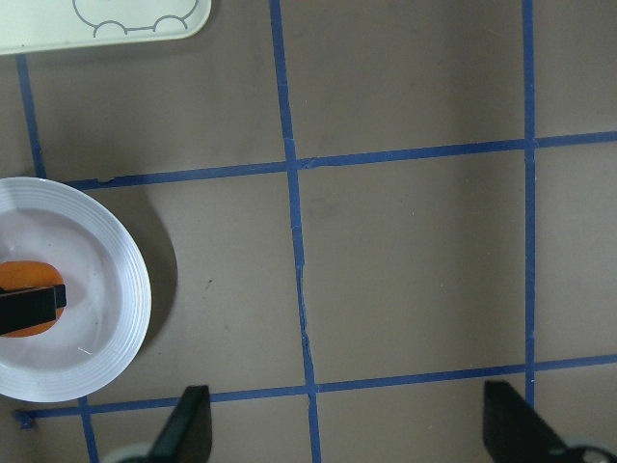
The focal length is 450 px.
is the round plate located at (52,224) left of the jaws Yes
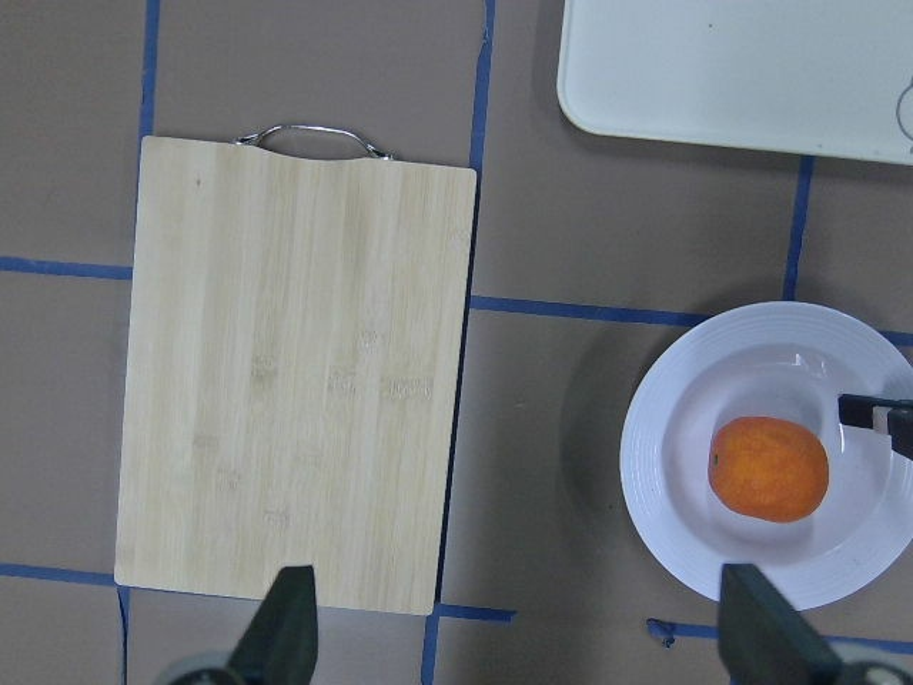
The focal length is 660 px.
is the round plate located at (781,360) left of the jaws No
